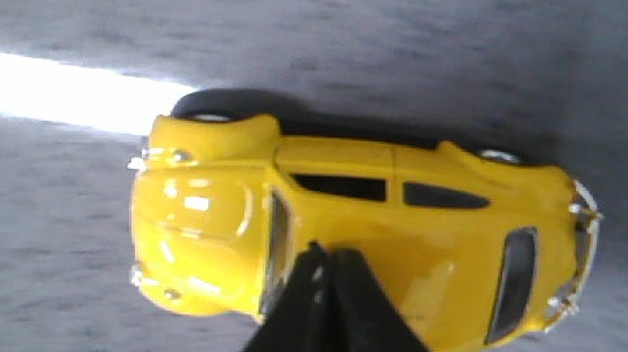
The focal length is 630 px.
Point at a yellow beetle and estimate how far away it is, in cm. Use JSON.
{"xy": [479, 240], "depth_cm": 12.4}
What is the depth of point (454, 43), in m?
0.148
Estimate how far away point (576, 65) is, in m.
0.149
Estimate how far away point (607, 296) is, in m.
0.164
